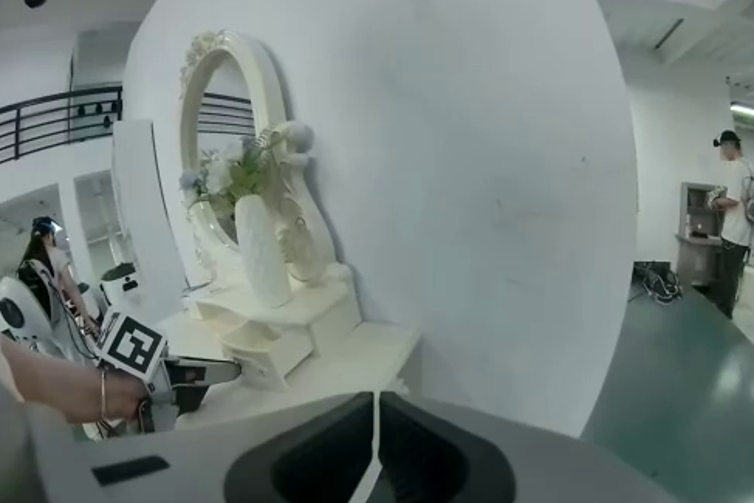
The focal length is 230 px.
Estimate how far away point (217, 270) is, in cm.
71.1
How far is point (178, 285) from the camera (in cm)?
125.9
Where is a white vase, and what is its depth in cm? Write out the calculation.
Location: (263, 260)
Edges: (241, 257), (279, 246)
Span in the image = √((279 - 241)² + (257 - 246)²) = 40 px
Actual span ≈ 6.8 cm
Distance from the camera = focal length · actual span / span in the image = 230 · 6.8 / 40 = 39.1 cm
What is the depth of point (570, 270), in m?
0.26
